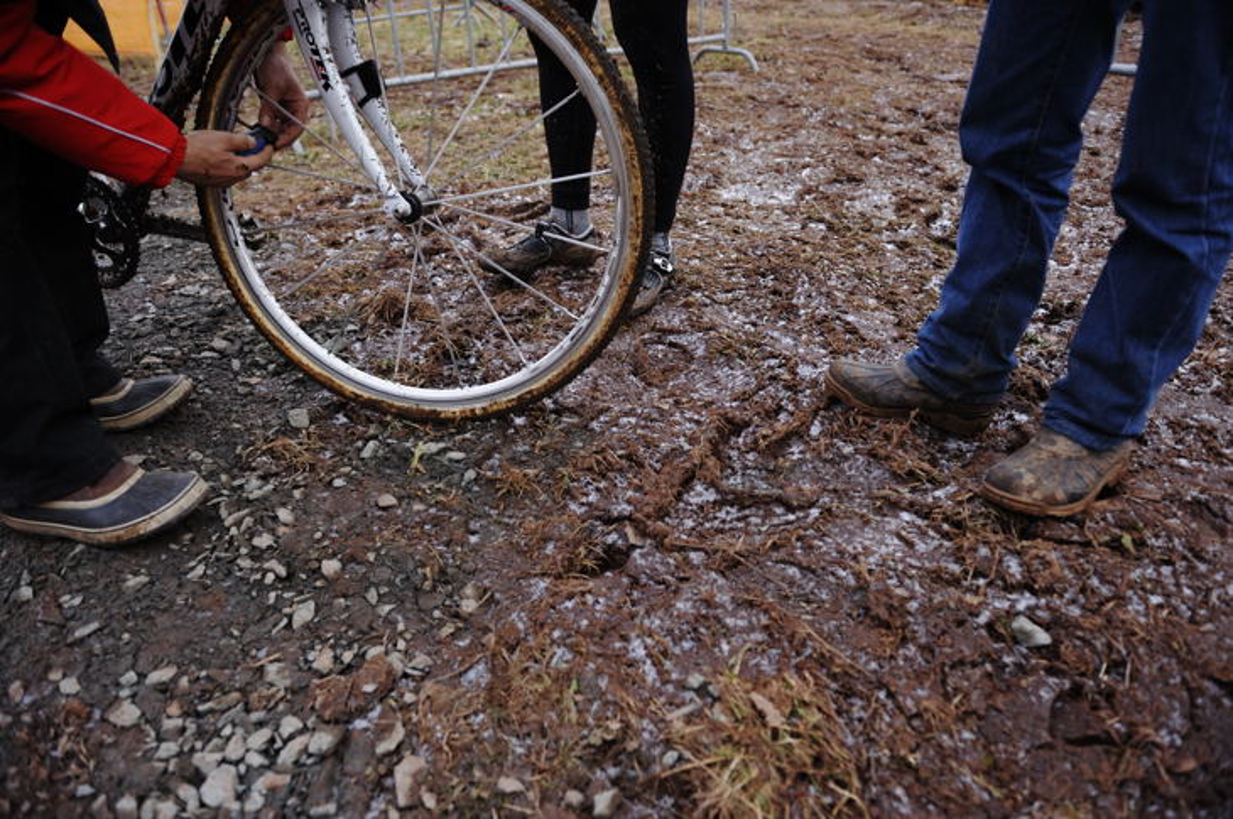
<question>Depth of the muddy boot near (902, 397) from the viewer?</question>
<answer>Around 1.46m</answer>
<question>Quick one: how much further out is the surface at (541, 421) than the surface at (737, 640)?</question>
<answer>Around 0.37m</answer>
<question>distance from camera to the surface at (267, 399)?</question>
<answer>Around 1.60m</answer>
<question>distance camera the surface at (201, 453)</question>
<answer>Around 1.47m</answer>
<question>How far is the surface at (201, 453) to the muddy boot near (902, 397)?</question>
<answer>Around 1.11m</answer>
